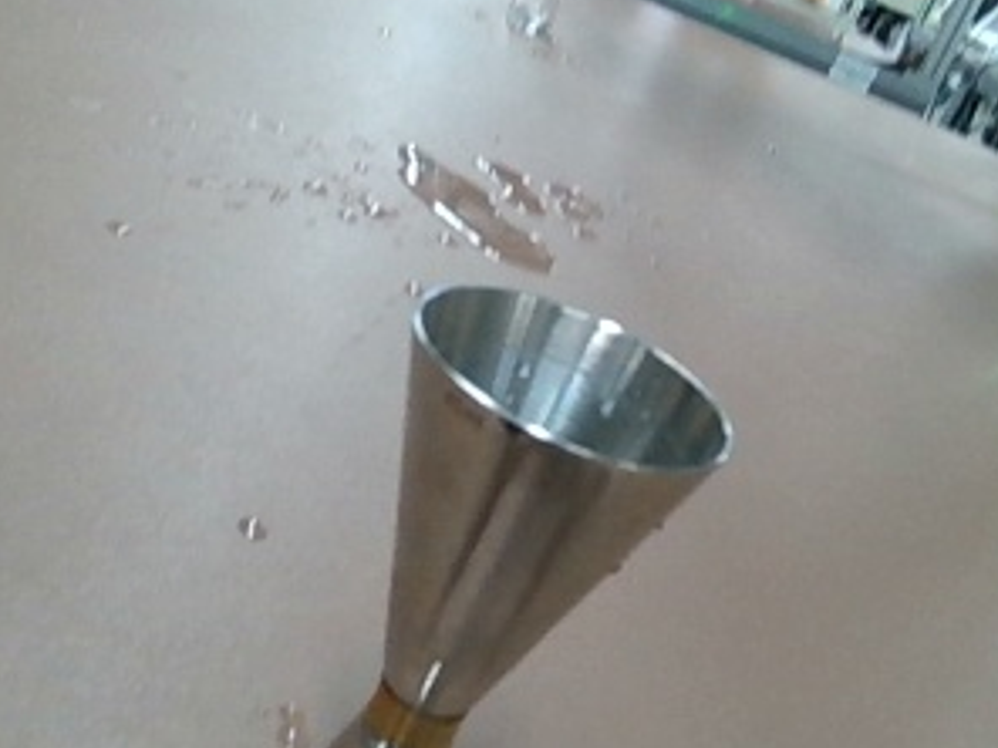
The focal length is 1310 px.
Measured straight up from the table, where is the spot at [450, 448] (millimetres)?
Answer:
108
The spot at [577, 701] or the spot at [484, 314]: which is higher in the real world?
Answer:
spot at [484, 314]
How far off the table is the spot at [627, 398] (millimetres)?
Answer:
113
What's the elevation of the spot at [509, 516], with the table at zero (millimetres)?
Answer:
103
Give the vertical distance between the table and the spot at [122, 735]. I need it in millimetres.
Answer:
0
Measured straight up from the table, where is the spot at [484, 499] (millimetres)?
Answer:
104
